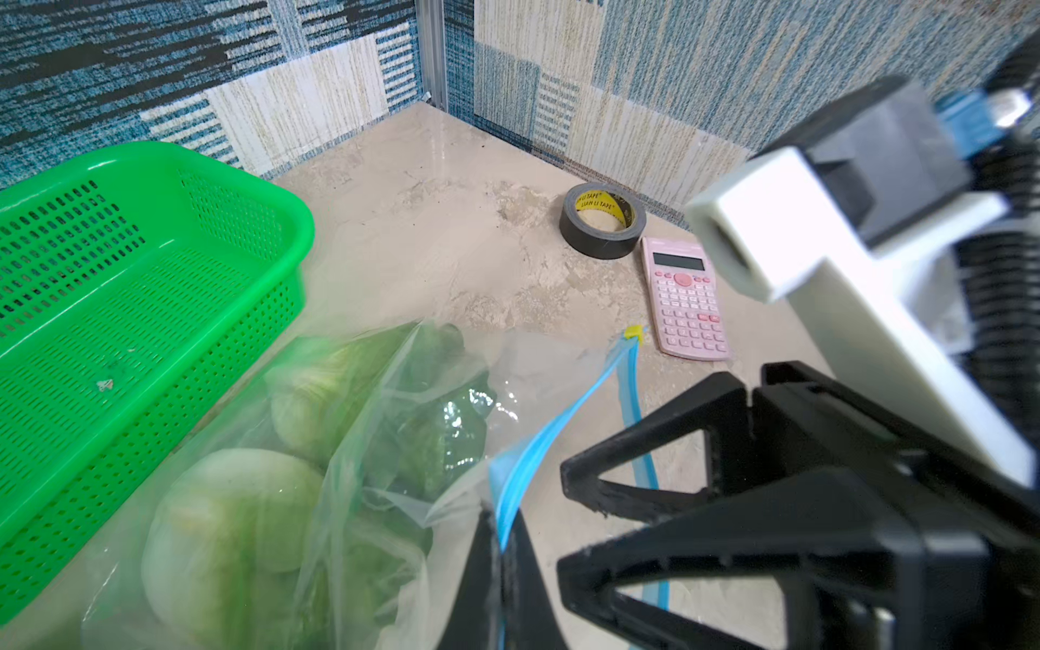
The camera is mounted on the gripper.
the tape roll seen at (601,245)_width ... 10.3 centimeters
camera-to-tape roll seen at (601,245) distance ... 44.4 centimeters
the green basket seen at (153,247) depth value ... 40.3 centimeters
